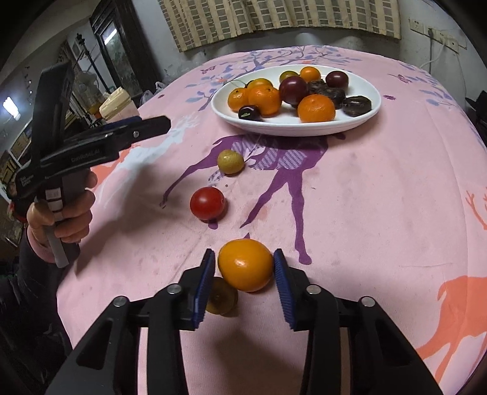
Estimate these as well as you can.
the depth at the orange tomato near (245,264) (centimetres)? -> 10.7 centimetres
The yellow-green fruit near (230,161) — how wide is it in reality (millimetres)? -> 27 millimetres
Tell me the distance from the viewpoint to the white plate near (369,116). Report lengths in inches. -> 5.9 inches
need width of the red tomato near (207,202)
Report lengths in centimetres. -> 3.2 centimetres
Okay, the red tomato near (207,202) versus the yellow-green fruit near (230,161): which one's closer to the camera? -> the red tomato
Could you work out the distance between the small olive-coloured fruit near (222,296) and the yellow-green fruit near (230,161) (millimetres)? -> 125 millimetres
